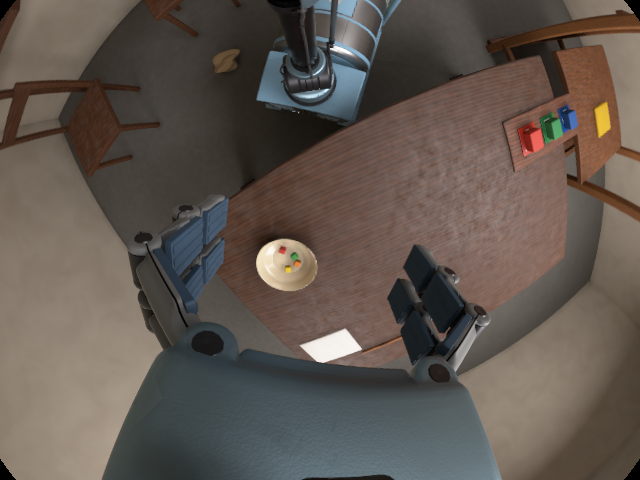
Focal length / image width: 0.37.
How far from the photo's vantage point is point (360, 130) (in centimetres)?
73.0

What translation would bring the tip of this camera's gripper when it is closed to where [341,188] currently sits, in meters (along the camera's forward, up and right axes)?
(0.675, 0.194, 0.080)

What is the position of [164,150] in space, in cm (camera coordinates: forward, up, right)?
(141.0, 67.9, -118.0)

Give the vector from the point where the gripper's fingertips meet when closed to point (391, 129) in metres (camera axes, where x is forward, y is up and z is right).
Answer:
(0.577, 0.393, 0.251)

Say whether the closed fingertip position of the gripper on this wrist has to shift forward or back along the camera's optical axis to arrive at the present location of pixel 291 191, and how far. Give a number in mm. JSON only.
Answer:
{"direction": "forward", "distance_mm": 679}

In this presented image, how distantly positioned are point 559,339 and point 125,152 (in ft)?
19.351

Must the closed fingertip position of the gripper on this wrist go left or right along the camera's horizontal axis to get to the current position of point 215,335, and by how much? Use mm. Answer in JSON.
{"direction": "left", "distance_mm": 22}

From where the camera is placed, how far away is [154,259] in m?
0.065

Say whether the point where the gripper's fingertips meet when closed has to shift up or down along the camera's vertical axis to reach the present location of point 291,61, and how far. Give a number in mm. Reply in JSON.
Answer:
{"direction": "up", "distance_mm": 474}

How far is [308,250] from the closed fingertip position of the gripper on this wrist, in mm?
741

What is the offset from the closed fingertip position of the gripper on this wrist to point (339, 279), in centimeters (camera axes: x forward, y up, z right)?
(85.0, -16.2, 8.7)

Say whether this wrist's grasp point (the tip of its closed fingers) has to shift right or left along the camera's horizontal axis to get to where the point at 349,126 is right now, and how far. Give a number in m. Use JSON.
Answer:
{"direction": "right", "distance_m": 0.103}

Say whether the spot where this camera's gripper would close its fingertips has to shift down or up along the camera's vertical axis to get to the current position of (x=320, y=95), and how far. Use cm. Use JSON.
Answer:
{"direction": "up", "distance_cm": 49.1}

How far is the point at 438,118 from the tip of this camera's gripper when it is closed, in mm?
833

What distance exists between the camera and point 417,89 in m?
1.253

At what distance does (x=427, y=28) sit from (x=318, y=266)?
175.6 centimetres

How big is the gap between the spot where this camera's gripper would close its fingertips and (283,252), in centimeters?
76.2

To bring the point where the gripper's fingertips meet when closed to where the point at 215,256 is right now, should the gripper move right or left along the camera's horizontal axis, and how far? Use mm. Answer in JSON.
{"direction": "left", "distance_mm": 60}

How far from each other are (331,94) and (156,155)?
1.477 m

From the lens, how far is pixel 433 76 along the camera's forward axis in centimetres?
119.9
